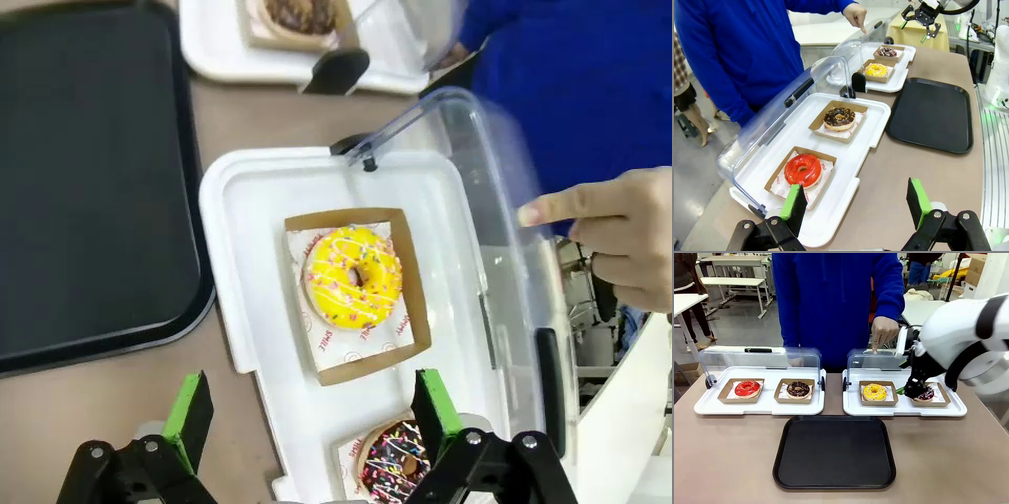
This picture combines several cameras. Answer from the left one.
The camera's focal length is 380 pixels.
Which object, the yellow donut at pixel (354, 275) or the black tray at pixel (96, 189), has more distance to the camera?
yellow donut
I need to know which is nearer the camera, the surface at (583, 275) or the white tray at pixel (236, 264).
white tray at pixel (236, 264)
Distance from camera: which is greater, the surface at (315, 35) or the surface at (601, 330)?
surface at (601, 330)
